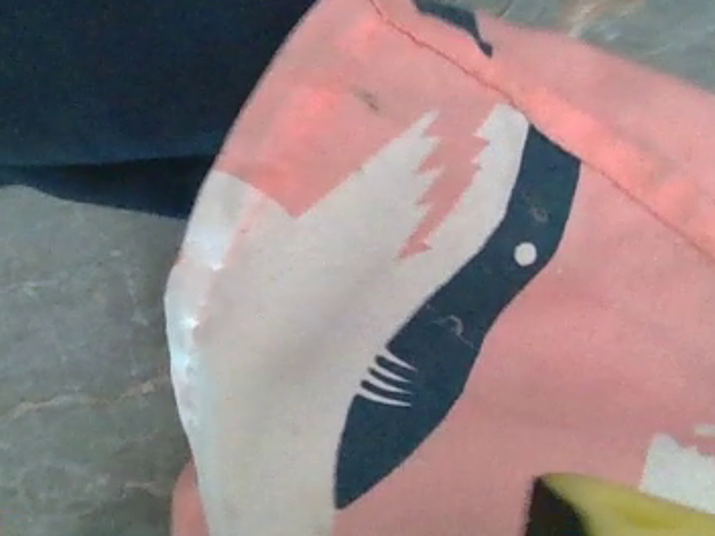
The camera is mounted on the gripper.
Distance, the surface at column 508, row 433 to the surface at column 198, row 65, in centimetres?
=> 11.0 centimetres
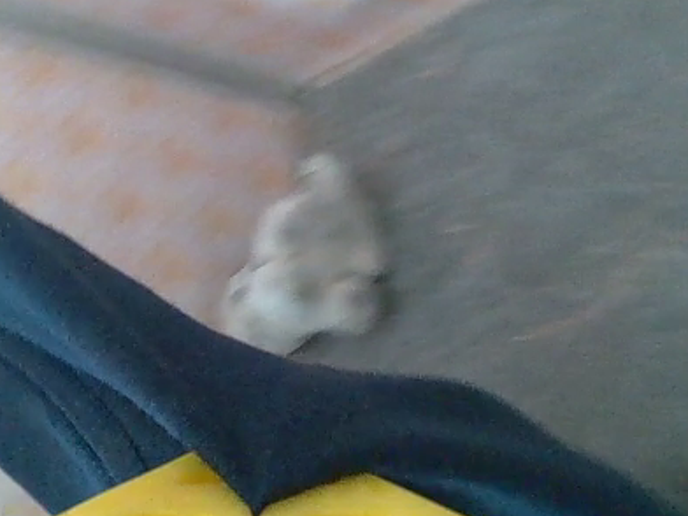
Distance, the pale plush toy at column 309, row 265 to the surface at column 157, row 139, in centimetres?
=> 30.8 centimetres
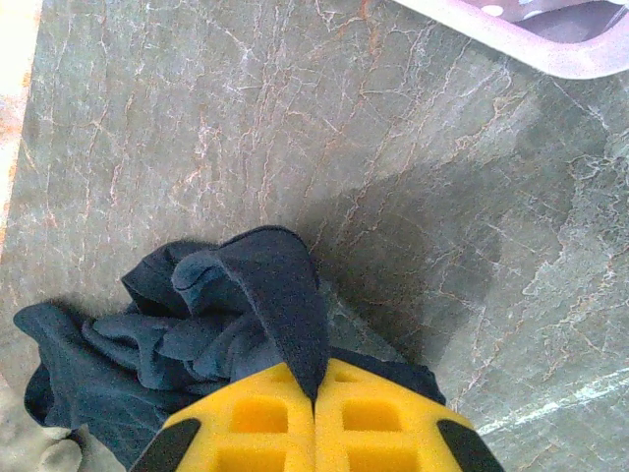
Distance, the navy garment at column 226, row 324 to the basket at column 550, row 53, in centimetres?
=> 24.1 centimetres
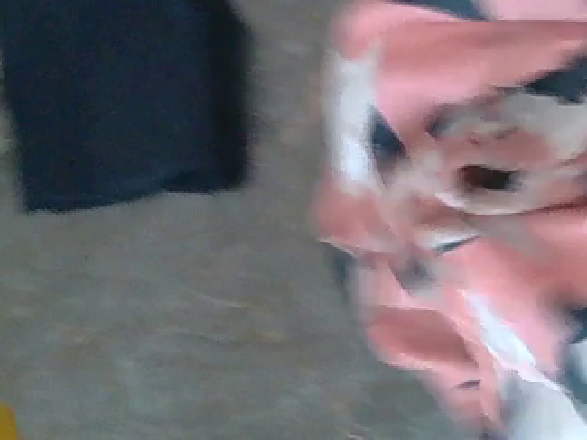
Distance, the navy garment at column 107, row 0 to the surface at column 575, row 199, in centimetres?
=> 29.8 centimetres
